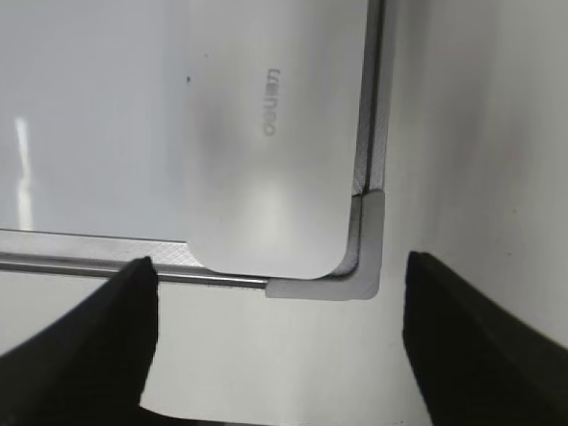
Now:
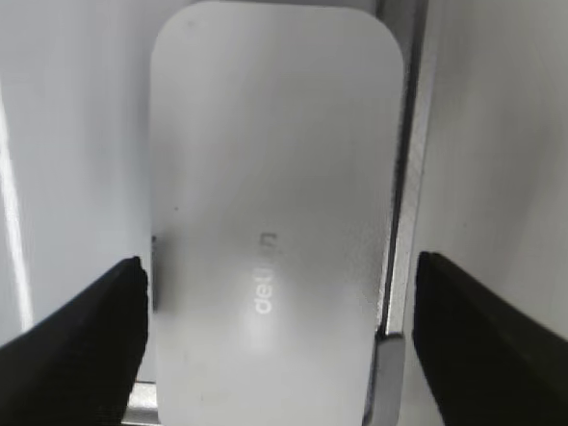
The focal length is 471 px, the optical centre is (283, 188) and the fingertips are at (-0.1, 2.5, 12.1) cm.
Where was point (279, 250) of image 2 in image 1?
[282, 83]
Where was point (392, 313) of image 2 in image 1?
[374, 171]
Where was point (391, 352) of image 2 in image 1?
[373, 202]
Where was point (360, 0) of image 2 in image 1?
out of view
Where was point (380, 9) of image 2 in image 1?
out of view
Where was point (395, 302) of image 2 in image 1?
[376, 161]
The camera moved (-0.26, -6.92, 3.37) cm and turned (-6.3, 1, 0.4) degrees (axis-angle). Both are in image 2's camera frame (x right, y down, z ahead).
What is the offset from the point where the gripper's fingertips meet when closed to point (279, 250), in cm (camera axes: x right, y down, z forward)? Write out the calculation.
Same point in image 1: (282, 83)
Lens distortion: small
Corrected for the turn = (282, 83) rotated by (6.3, -1, -0.4) degrees = (273, 27)
Parallax in y = 27 - 250 = -223 px
Pixels from centre = 27 - 188 = -161 px
Depth = (focal length * move down - pixels from centre * move ahead) / parallax = (471 * (-6.92) - (-161) * 3.37) / (-223) = (-3259.32 - (-542.57)) / (-223) = -2716.75 / (-223) = 12.2 cm
Right of the camera = (x - centre x) * depth / focal length = (279 - 283) * 12.2 / 471 = -0.1 cm
Down from the camera = (y - centre y) * depth / focal length = (250 - 188) * 12.2 / 471 = 1.6 cm
Offset = (right, down, depth) - fingertips = (-0.1, 1.6, 12.2) - (-0.1, 2.5, 12.1) = (0.0, -0.9, 0.1) cm
Would the fingertips close on that exact spot? yes
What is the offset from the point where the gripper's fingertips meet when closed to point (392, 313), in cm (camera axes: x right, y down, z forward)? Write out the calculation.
Same point in image 1: (374, 171)
Lens distortion: small
Corrected for the turn = (374, 171) rotated by (6.3, -1, -0.4) degrees = (366, 118)
Parallax in y = 118 - 313 = -195 px
Pixels from centre = 118 - 188 = -70 px
Depth = (focal length * move down - pixels from centre * move ahead) / parallax = (471 * (-6.92) - (-70) * 3.37) / (-195) = (-3259.32 - (-235.9)) / (-195) = -3023.42 / (-195) = 15.5 cm
Right of the camera = (x - centre x) * depth / focal length = (392 - 283) * 15.5 / 471 = 3.6 cm
Down from the camera = (y - centre y) * depth / focal length = (313 - 188) * 15.5 / 471 = 4.1 cm
Offset = (right, down, depth) - fingertips = (3.6, 4.1, 15.5) - (-0.1, 2.5, 12.1) = (3.7, 1.6, 3.4) cm
Would the fingertips close on that exact spot? no
